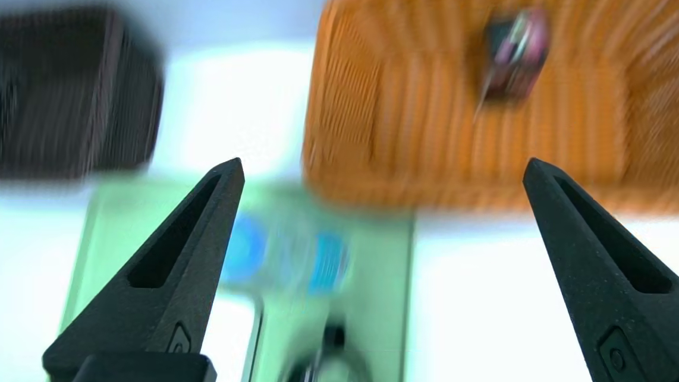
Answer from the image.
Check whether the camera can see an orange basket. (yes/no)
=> Yes
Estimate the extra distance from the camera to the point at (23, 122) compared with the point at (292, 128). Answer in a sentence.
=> Depth difference is 107 mm.
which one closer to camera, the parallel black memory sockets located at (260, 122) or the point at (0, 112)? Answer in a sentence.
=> I'd need a view that shows the parallel black memory sockets, and this one doesn't.
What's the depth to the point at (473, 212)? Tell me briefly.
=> Estimated at 268 mm.
